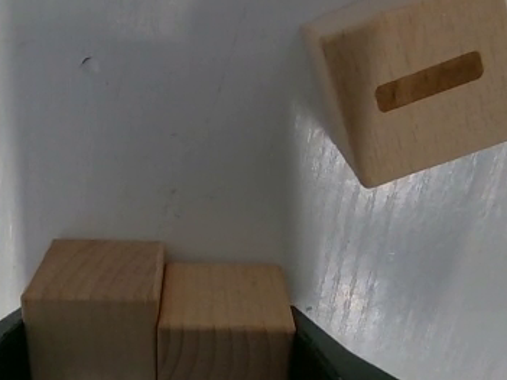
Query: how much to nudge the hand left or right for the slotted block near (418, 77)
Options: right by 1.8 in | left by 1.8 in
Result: right by 1.8 in
